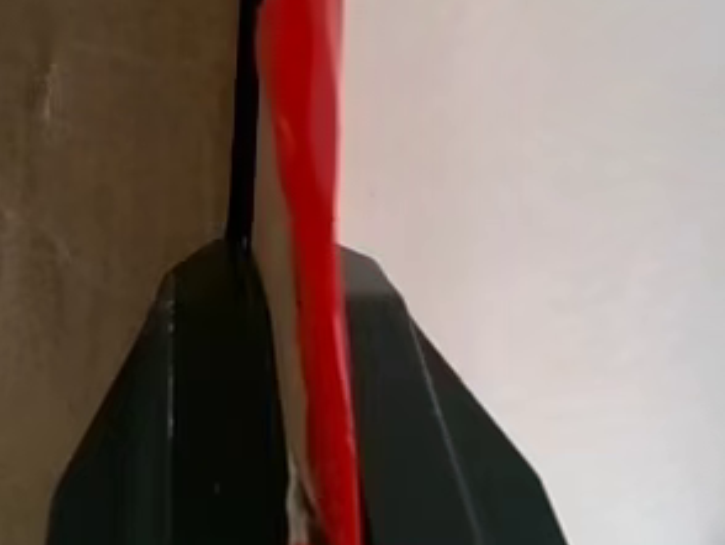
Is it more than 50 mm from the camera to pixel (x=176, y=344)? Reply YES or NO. YES.
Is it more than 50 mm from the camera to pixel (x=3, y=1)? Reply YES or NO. YES.
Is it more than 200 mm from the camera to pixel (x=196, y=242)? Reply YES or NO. NO.
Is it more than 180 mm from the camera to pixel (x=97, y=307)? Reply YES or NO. NO.
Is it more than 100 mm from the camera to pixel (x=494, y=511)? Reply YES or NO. NO.
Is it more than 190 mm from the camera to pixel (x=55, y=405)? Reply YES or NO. NO.
